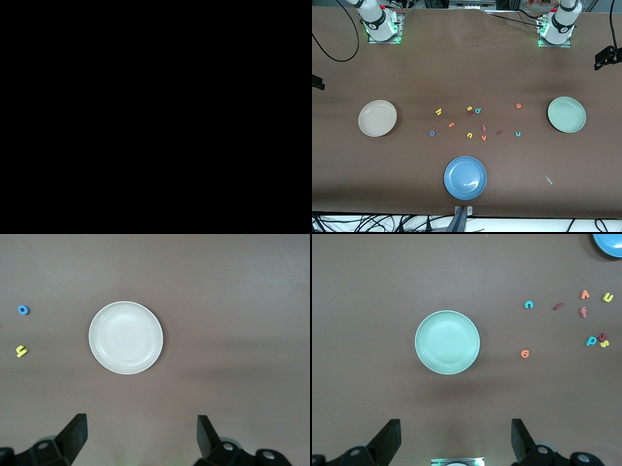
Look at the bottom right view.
which direction should the robot hand go, and how much, to face the green plate at (448, 343) straight on
left 54 mm, up 53 mm
What's the remaining forward stroke to the green plate at (448, 343)?
about 431 mm
